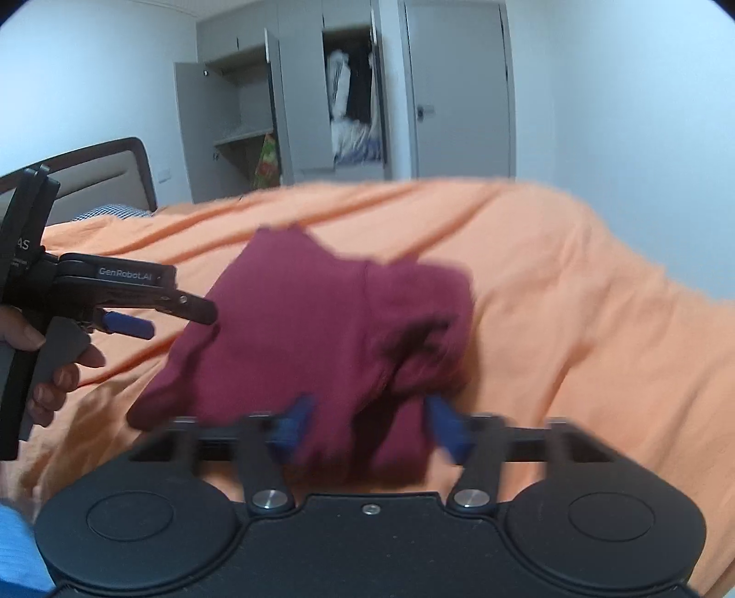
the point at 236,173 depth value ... 10.9 feet.
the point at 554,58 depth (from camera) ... 6.6 feet.
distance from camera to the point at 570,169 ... 7.5 feet.
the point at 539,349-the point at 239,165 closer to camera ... The point at 539,349.
